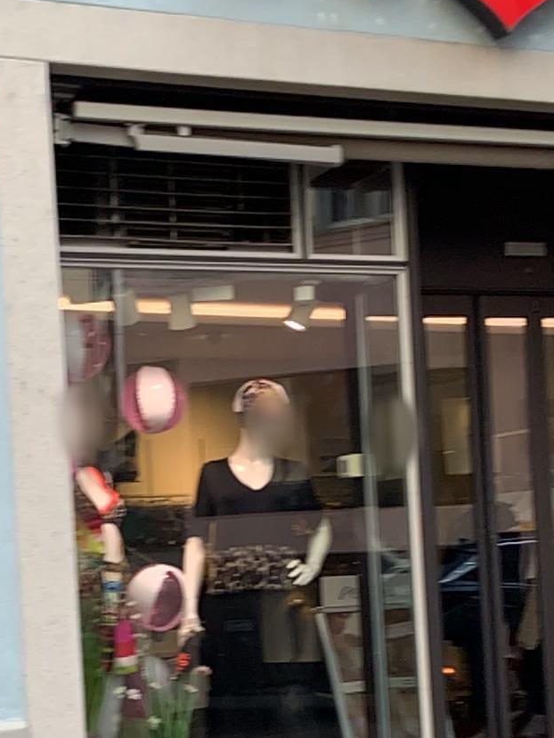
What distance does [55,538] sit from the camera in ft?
13.0

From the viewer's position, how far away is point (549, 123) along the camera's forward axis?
16.1 feet

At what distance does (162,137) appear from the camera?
451 centimetres

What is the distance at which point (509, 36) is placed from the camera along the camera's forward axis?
4922 mm

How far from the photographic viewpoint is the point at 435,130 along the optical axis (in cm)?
482

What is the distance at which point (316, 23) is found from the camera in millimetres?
4562

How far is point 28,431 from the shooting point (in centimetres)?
393

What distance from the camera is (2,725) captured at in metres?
3.80

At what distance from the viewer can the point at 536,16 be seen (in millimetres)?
4988

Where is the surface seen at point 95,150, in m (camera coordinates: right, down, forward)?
(-0.57, -0.68, 4.52)
